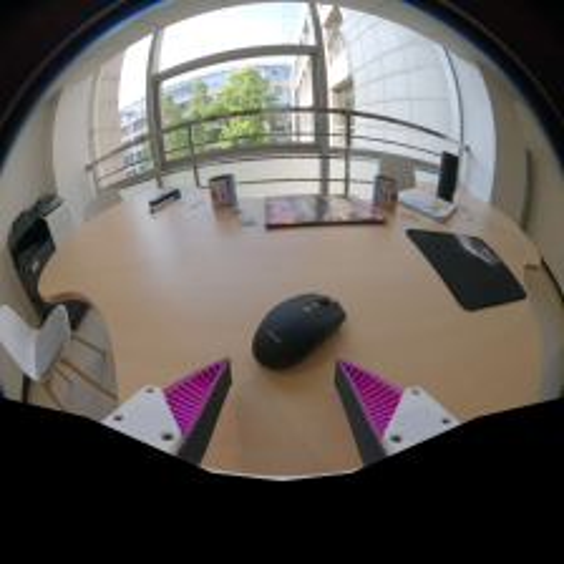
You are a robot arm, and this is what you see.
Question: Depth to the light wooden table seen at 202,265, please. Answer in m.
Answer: 0.353

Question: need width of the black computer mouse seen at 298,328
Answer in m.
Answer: 0.054

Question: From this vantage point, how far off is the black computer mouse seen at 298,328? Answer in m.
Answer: 0.202

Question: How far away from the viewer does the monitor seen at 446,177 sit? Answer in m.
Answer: 0.600

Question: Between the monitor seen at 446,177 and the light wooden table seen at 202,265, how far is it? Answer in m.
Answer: 0.901

